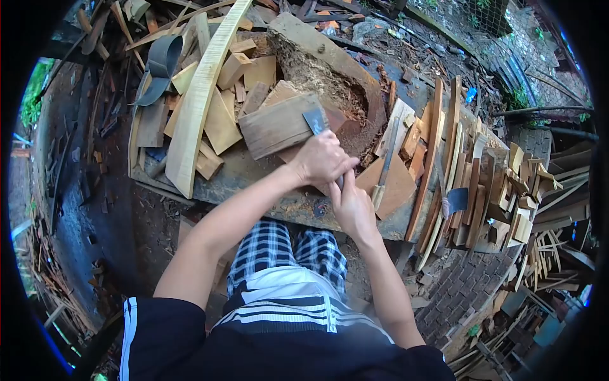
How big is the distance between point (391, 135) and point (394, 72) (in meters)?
0.268

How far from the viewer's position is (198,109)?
45.4 centimetres

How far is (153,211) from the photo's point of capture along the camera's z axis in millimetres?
1133

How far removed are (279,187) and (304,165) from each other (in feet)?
0.216

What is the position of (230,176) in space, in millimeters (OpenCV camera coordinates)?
(-243, -47, 592)

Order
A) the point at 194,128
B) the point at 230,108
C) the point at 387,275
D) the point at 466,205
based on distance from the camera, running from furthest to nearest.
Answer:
the point at 466,205 → the point at 230,108 → the point at 194,128 → the point at 387,275

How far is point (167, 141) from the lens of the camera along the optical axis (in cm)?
53.0

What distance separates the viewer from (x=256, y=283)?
37.0 centimetres

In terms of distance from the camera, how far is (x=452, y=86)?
583 millimetres

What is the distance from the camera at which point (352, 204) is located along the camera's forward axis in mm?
340

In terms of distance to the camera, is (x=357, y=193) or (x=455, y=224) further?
(x=455, y=224)

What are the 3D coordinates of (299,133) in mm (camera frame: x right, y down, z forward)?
(-15, -121, 395)

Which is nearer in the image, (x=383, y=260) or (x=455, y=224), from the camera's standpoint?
(x=383, y=260)

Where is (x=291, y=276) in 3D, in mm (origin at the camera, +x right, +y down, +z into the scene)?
(-33, 182, 387)

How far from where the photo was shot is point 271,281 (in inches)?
14.72

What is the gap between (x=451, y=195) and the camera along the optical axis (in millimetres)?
613

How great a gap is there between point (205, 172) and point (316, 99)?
379mm

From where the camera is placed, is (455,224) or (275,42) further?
(455,224)

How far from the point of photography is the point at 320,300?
24.0cm

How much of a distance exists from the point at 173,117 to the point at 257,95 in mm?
274

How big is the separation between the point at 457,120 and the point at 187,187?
40.47 inches

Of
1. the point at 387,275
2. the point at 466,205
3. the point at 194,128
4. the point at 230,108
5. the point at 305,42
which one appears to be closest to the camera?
the point at 387,275

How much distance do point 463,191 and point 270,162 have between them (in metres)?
0.756
